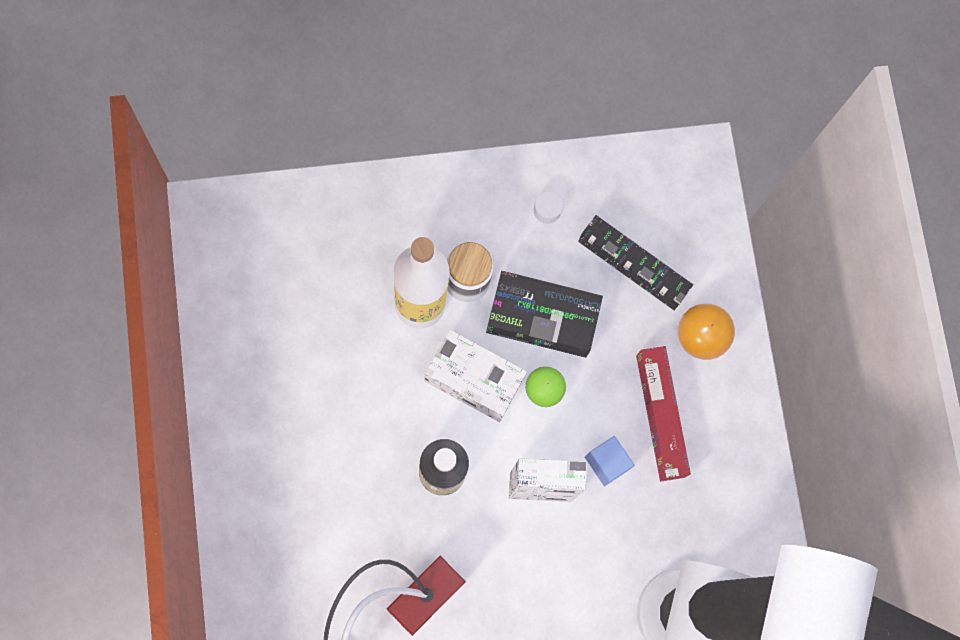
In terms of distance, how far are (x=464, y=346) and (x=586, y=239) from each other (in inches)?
9.93

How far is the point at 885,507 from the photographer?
7.259ft

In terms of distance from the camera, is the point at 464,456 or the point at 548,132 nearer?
the point at 464,456

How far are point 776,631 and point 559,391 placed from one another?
678mm

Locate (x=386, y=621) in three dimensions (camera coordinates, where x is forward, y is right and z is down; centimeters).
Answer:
(196.4, -13.3, 42.7)

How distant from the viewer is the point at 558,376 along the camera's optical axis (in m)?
2.007

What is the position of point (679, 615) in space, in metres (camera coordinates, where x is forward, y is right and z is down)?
(1.773, 0.255, 0.378)

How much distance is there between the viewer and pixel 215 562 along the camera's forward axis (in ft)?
6.462

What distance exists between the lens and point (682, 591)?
1783mm

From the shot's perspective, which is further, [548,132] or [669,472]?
[548,132]

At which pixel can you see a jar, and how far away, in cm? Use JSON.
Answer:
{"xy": [469, 271], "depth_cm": 198.1}

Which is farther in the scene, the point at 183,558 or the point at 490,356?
the point at 490,356

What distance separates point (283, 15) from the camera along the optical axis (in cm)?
290.0

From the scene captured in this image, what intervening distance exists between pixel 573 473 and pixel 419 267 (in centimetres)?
34.4

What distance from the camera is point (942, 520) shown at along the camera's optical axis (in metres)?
1.990

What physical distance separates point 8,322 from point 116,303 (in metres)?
0.211

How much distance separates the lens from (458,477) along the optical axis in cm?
190.8

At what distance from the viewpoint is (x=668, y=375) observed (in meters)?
2.018
